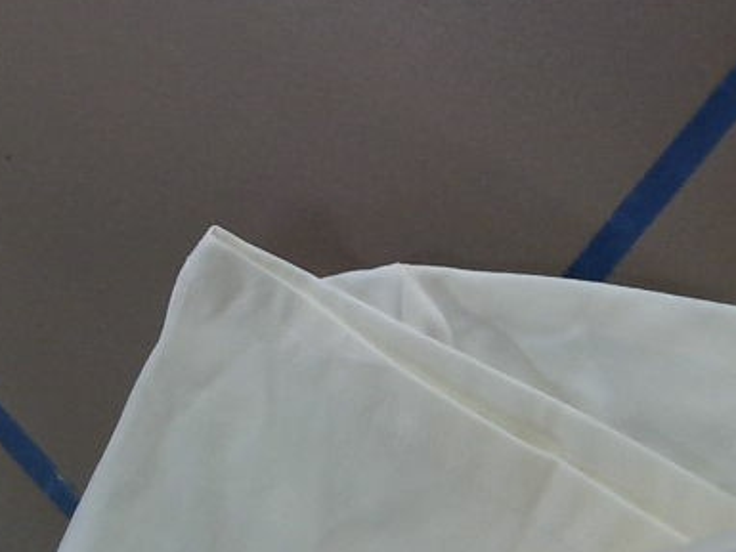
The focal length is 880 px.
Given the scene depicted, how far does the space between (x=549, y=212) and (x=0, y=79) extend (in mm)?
209

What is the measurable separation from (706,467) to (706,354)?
3.0 centimetres

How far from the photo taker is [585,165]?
25.9 centimetres

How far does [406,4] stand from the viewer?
0.28 metres

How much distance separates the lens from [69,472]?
30.7 centimetres

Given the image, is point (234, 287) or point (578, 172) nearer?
point (578, 172)

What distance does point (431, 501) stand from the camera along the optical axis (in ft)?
0.85

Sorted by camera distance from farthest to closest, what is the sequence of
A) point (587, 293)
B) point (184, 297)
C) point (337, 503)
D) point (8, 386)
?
point (8, 386), point (184, 297), point (337, 503), point (587, 293)

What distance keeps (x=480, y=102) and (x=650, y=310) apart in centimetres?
8.1

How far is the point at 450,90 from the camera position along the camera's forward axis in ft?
0.89

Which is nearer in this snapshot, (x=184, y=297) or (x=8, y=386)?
(x=184, y=297)

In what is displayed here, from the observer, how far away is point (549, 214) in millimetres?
262

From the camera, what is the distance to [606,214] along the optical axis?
0.26 meters

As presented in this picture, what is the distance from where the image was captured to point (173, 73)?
302 millimetres

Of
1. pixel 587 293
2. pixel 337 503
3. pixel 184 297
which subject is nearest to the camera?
pixel 587 293

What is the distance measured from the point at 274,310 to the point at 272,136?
58 millimetres

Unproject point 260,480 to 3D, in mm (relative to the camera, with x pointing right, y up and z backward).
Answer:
(-34, -64, -281)

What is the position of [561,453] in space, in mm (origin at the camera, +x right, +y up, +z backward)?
(52, -48, -246)

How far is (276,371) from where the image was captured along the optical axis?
28.0 cm

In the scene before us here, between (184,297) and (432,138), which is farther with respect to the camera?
(184,297)

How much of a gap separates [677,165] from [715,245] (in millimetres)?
25

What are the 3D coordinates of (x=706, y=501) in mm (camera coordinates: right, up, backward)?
(88, -59, -238)

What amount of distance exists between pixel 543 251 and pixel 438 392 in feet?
0.17
